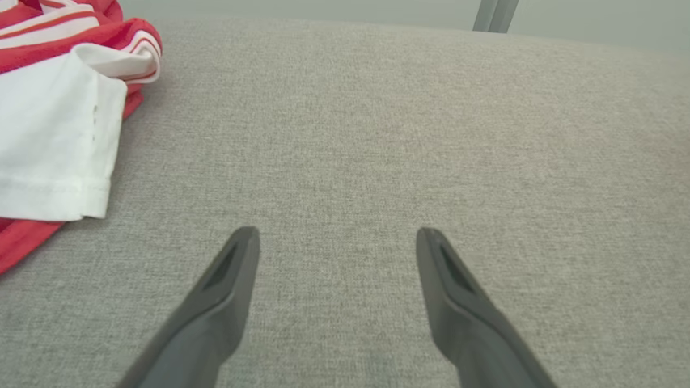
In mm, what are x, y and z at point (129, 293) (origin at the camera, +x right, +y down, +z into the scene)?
(-77, 36, 136)

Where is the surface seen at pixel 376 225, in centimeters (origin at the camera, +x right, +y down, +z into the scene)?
(1.4, 1.4, 17.1)

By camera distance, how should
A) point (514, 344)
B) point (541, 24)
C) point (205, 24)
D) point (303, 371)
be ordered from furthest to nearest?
1. point (541, 24)
2. point (205, 24)
3. point (303, 371)
4. point (514, 344)

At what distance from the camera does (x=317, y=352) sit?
129 millimetres

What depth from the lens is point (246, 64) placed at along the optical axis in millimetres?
263

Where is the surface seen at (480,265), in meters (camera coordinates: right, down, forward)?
(0.055, 0.029, 0.162)

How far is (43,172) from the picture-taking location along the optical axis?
145mm

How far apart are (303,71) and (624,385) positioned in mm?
231

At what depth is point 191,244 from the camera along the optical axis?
15.4cm

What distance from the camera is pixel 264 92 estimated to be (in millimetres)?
238

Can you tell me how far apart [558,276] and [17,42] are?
277mm

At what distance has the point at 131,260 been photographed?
14.5 cm

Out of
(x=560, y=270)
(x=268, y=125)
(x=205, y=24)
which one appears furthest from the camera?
(x=205, y=24)

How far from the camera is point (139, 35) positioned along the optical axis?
20.3 centimetres

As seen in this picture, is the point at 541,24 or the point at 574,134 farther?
the point at 541,24

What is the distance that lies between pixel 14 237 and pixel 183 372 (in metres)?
0.12

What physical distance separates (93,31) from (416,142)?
17.6 cm

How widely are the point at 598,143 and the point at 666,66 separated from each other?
0.578 feet

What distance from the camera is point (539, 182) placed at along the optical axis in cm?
20.2

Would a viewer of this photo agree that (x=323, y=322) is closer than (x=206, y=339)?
No

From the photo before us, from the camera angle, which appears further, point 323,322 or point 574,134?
point 574,134

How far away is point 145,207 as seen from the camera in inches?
6.47

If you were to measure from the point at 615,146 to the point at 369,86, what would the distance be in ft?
0.48
